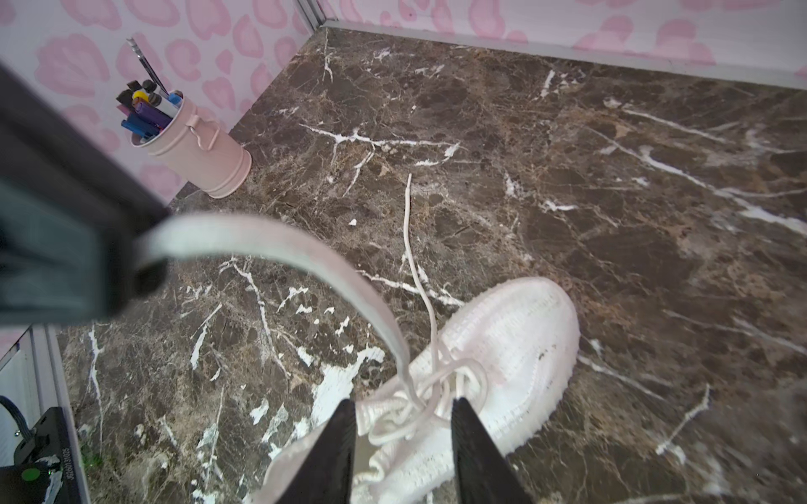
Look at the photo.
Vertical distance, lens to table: 0.261 m
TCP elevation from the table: 0.160 m
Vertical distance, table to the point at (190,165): 0.067 m
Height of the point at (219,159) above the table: 0.048 m
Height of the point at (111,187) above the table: 0.245 m
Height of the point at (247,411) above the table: 0.000 m
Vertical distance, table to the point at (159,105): 0.132 m
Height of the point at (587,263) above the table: 0.000 m
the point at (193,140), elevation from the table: 0.086 m
